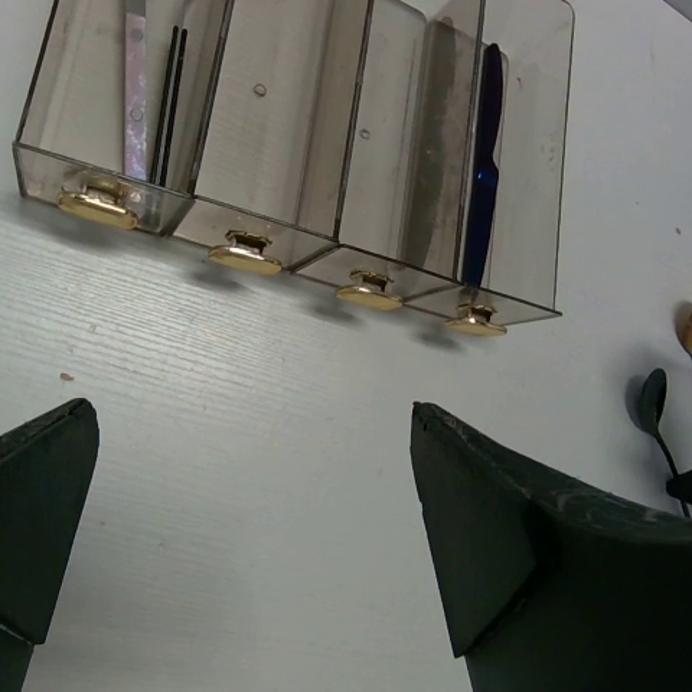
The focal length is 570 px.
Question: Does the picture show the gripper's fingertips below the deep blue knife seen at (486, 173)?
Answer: Yes

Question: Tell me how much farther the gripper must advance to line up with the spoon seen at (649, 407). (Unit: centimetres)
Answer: 16.9

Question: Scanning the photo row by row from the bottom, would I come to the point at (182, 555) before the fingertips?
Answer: Yes

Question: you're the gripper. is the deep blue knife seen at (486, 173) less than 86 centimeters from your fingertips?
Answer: Yes

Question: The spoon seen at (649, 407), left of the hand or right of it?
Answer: right

